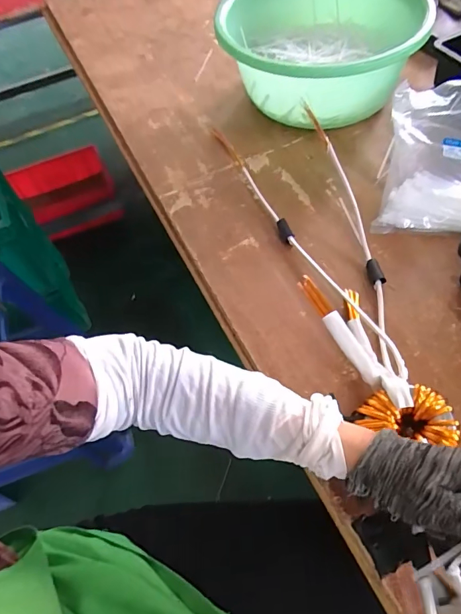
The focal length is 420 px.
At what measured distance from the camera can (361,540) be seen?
0.33 m

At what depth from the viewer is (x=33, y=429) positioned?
278mm

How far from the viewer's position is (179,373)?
1.141 feet

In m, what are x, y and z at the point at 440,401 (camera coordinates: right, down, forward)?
(0.190, 0.086, 0.351)

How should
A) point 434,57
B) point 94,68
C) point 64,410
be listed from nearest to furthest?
1. point 64,410
2. point 434,57
3. point 94,68

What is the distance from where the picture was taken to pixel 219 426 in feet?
1.11

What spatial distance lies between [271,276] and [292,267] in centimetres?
3.0

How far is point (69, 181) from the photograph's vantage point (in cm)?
177.1

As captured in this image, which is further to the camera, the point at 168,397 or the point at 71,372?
the point at 168,397

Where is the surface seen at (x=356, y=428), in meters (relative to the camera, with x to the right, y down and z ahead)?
(0.099, 0.096, 0.309)

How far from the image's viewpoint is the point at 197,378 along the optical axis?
1.134ft

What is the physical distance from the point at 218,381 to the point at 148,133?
517 millimetres

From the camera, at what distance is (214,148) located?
68.4cm

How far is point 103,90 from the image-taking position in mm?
809

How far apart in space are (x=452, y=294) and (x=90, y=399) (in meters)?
0.41

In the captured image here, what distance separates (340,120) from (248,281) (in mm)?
320

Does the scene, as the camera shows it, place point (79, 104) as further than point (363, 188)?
Yes

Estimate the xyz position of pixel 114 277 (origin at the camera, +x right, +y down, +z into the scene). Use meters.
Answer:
(-0.451, -0.101, 1.774)

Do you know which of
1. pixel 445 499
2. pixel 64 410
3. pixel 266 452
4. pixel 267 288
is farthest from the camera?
pixel 267 288

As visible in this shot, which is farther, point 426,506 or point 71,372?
point 71,372

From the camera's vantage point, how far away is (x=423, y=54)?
2.295 feet

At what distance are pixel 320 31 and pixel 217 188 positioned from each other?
0.36 metres

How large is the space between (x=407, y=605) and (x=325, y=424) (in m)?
0.17
